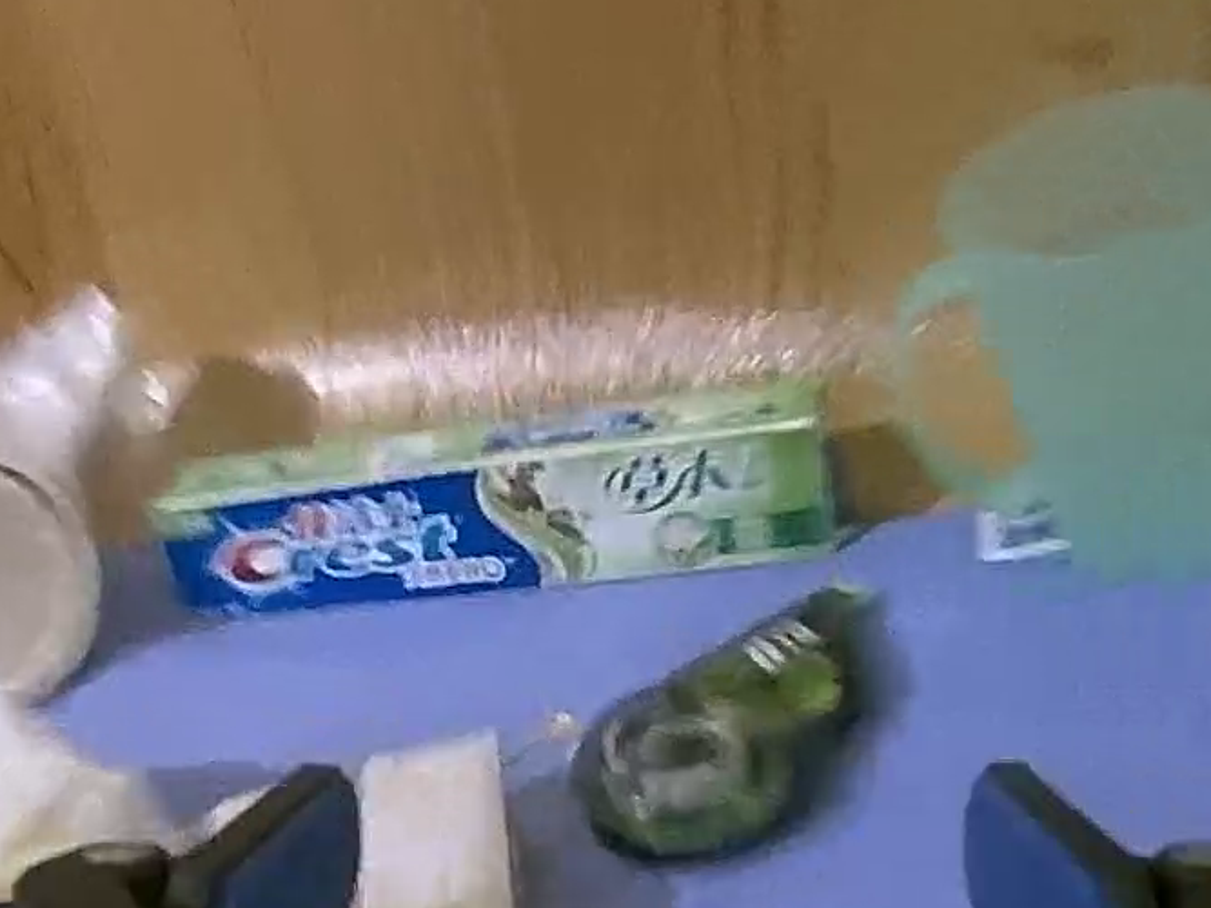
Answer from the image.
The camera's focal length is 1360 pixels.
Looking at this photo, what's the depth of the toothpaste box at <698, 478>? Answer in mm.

The distance between the lens and the toothpaste box at <698, 478> is 355 mm.

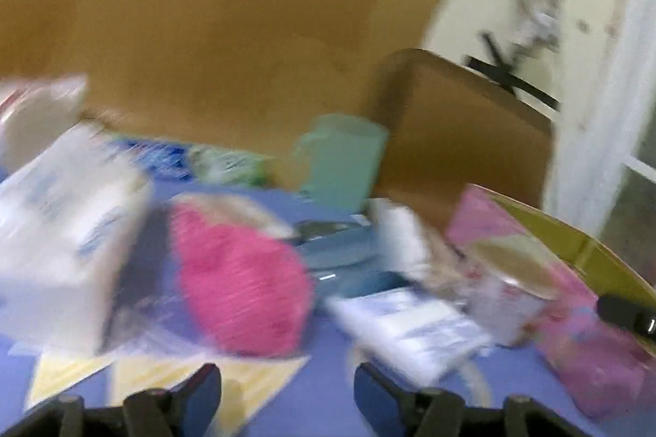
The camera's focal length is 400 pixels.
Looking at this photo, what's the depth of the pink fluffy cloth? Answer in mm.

The distance between the lens and the pink fluffy cloth is 186 mm.

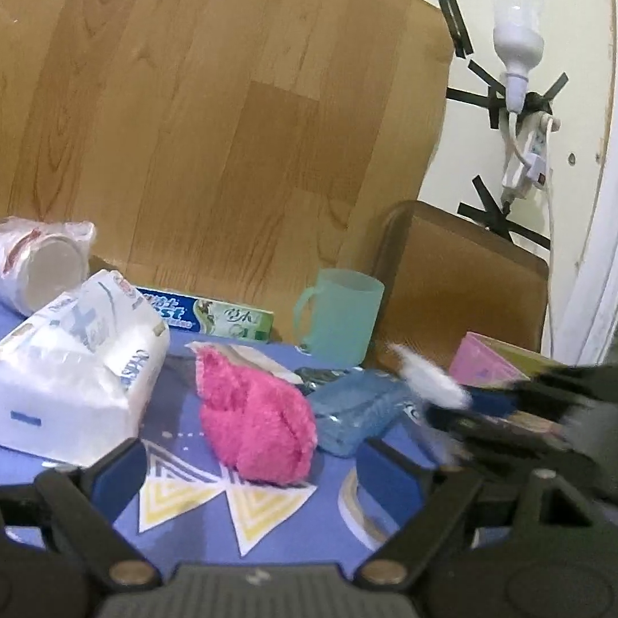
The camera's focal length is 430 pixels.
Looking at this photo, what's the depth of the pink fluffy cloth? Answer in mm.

The distance between the lens and the pink fluffy cloth is 223 mm.

